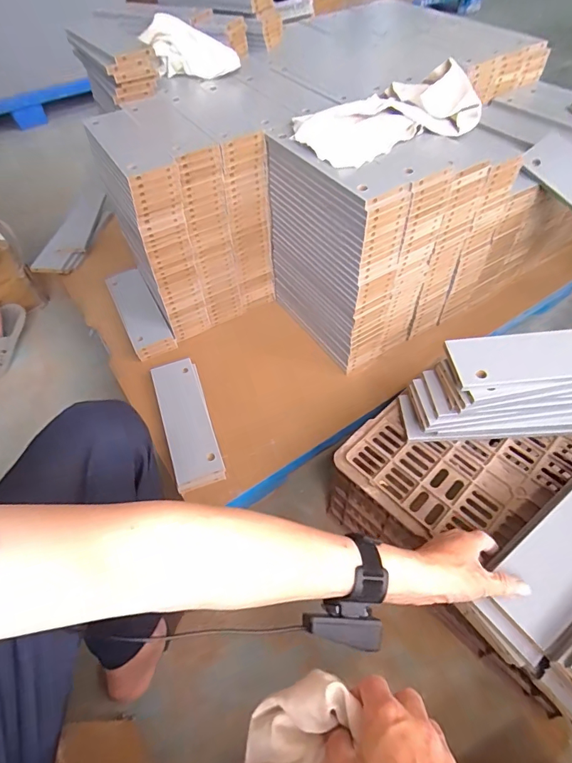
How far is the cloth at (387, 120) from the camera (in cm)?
70.5
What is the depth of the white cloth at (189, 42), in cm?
87.2
